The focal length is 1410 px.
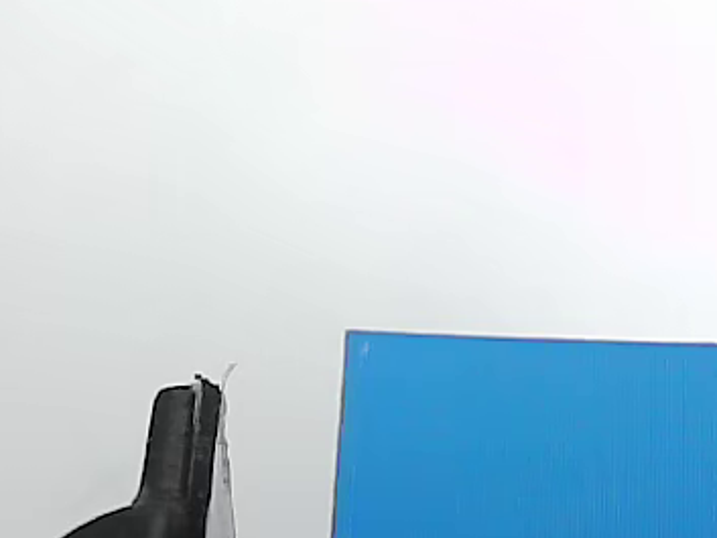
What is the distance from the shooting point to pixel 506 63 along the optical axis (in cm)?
29.1

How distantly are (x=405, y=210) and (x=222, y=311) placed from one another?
0.041 metres

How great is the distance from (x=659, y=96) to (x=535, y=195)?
1.43 inches

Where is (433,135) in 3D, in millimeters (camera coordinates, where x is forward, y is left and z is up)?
(285, -15, 27)

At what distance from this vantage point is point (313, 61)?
0.951 feet

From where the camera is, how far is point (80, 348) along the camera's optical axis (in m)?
0.266

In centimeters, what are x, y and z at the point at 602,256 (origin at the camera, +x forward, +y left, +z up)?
(27.6, -4.8, 0.2)

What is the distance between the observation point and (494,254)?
0.276 meters

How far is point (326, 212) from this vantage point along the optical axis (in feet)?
0.911

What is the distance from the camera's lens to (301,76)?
289 mm

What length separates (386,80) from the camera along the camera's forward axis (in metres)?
0.289

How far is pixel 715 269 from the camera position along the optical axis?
0.905ft

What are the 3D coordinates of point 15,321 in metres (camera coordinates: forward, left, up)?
(0.268, 0.067, -0.011)

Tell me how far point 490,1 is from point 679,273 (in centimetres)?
7.2

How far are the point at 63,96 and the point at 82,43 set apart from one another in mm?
13

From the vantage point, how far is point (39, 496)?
0.838 ft

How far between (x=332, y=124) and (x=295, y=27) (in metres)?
0.024

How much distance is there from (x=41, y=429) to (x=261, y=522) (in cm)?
4.6
